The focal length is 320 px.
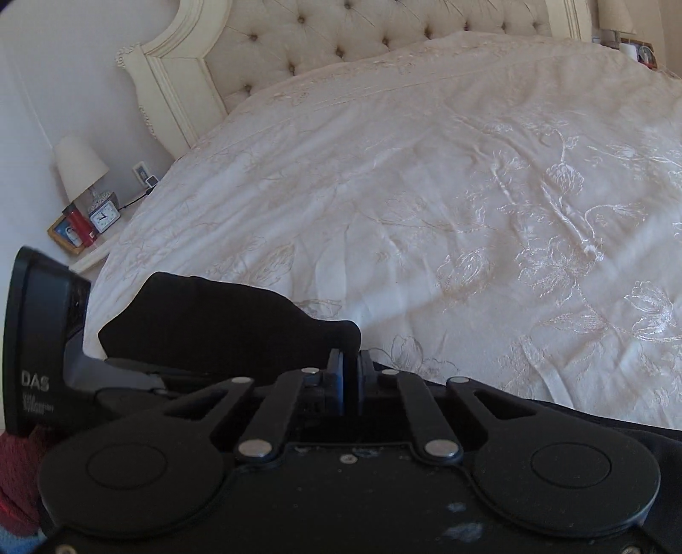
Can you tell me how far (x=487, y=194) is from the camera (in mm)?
298

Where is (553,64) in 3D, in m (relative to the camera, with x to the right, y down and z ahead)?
(0.500, -0.532, 0.524)

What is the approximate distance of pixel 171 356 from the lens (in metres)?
0.258

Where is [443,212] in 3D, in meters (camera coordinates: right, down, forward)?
(0.090, -0.067, 0.297)

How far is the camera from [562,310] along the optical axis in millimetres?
187

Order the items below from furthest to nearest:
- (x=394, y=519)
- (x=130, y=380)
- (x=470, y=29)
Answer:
(x=470, y=29) → (x=130, y=380) → (x=394, y=519)

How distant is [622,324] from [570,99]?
0.519m

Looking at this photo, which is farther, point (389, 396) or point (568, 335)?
point (568, 335)

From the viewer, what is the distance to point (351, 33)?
790mm

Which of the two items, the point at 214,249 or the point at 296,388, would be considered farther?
the point at 214,249

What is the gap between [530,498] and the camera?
38 mm

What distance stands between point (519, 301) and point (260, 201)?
37.2 cm

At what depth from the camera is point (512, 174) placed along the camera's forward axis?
1.007ft

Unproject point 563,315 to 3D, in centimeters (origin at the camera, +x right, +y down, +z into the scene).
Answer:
(14.7, 2.3, 18.4)

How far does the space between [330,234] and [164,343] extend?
204 millimetres

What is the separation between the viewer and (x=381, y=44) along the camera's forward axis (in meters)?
0.822

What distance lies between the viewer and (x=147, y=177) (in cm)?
106.8

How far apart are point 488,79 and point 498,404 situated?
0.723m

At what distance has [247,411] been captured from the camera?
0.078 meters

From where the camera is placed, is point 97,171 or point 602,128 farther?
point 97,171

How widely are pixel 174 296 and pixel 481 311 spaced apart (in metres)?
0.307

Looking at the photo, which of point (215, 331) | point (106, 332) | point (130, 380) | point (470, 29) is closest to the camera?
point (130, 380)

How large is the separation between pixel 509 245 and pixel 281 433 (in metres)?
0.245
